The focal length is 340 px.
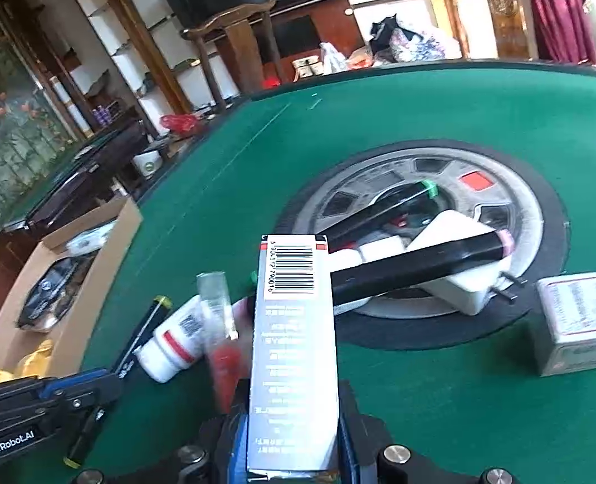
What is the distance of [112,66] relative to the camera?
2.627 m

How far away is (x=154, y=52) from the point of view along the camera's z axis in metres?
2.394

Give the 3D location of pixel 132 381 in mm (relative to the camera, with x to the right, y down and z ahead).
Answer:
(-129, 103, 227)

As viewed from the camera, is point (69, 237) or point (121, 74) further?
point (121, 74)

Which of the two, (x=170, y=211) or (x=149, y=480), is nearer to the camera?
(x=149, y=480)

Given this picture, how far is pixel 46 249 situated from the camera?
1.445 feet

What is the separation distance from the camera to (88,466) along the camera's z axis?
177 mm

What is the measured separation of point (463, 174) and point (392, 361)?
17.9 cm

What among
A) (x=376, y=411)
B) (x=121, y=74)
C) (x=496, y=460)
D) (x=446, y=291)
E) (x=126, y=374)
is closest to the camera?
(x=496, y=460)

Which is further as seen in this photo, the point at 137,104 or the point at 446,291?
the point at 137,104

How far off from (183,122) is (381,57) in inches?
64.15

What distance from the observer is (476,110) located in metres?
0.346

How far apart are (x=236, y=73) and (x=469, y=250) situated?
107.36 inches

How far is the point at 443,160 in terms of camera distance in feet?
0.946

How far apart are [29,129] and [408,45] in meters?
3.072

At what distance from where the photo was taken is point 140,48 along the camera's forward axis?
7.740 ft

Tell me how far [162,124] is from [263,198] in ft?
8.971

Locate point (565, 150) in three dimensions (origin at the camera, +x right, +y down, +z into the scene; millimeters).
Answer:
(249, -100, 245)

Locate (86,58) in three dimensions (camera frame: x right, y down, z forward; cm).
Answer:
(-206.1, -195.6, 263.0)

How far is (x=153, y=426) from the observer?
0.620ft

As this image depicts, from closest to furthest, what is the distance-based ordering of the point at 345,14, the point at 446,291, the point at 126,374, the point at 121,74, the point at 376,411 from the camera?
the point at 376,411
the point at 446,291
the point at 126,374
the point at 345,14
the point at 121,74

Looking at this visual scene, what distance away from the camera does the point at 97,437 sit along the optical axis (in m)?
0.195

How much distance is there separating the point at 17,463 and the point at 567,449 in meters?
0.433
